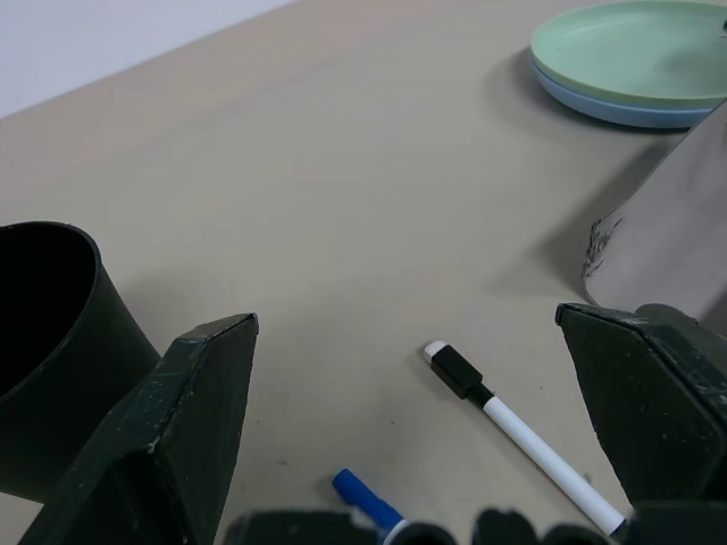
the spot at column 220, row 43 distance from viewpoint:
50 centimetres
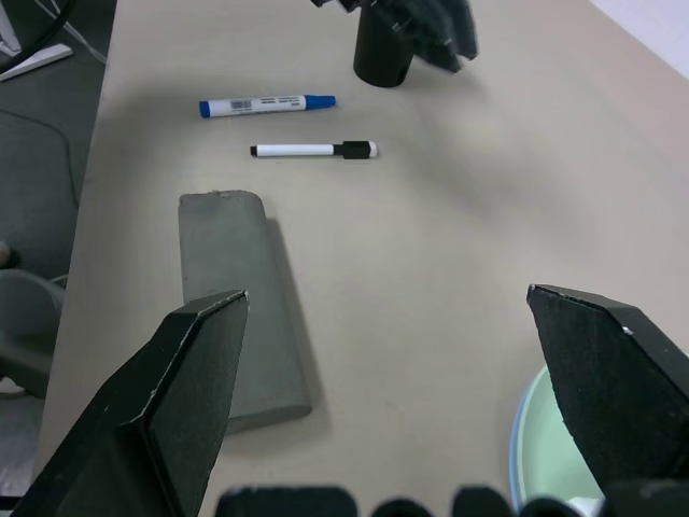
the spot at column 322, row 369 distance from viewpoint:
25 centimetres
